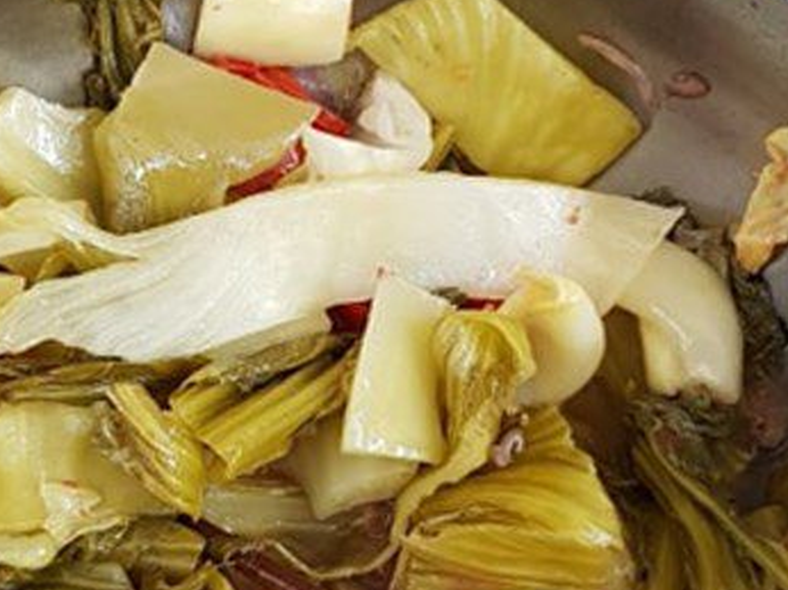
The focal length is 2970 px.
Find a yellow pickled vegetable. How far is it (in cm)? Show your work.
Pixel: (497, 85)
Edge pixels: (381, 12), (613, 160)
Apparent size = √((613 - 381)² + (160 - 12)²) = 275 px
Real size ≈ 4.6 cm
Depth = focal length · real size / apparent size = 2970 · 4.6 / 275 = 49.7 cm
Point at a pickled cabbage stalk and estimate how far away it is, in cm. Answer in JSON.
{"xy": [329, 263], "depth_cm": 47.7}
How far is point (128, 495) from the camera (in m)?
0.48
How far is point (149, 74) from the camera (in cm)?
48.1
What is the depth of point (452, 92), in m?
0.50
